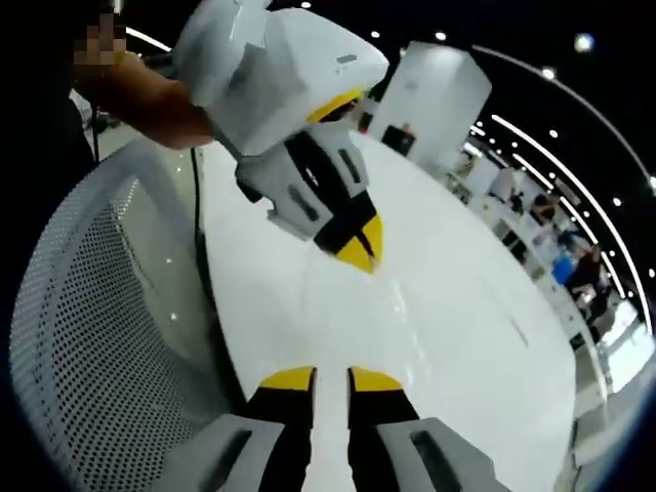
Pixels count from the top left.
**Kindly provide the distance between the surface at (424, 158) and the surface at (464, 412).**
Somewhere around 291.1 cm.

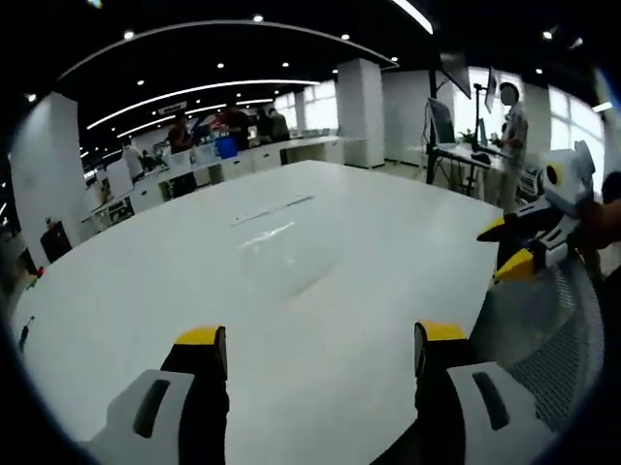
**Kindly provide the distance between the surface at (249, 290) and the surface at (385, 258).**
Somewhere around 25.6 cm.

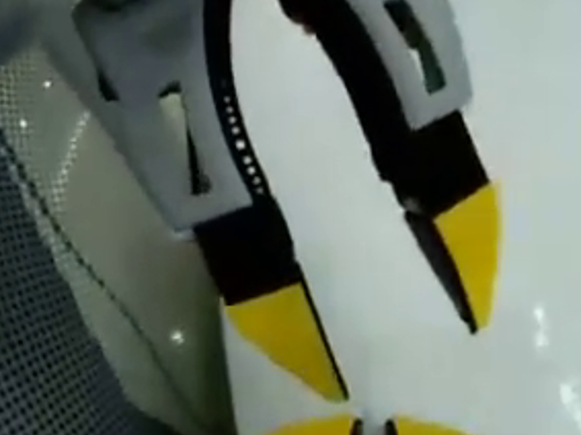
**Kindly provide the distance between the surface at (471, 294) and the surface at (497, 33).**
Somewhere around 50.7 cm.

